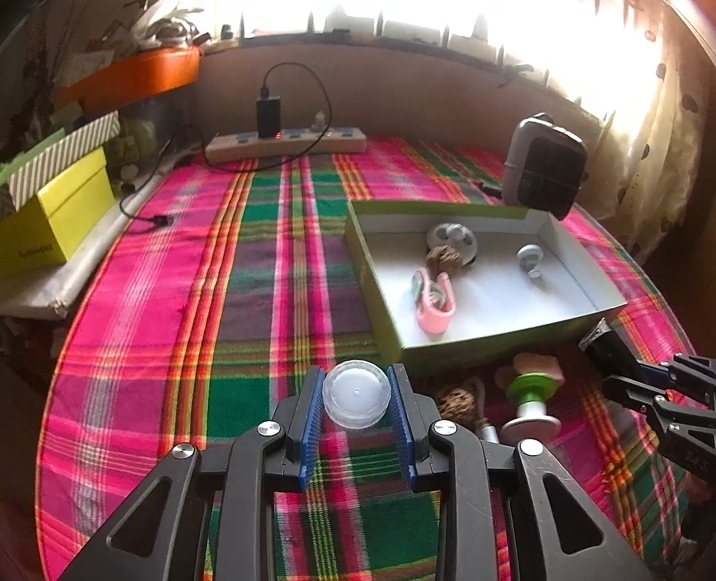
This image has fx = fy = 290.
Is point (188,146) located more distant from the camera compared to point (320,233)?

Yes

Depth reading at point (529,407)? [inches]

Around 5.0 inches

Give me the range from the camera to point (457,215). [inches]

Around 10.2 inches

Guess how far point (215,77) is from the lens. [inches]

Around 15.9 inches

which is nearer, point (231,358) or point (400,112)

Point (231,358)

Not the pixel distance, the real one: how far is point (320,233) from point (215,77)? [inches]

Around 18.7 inches

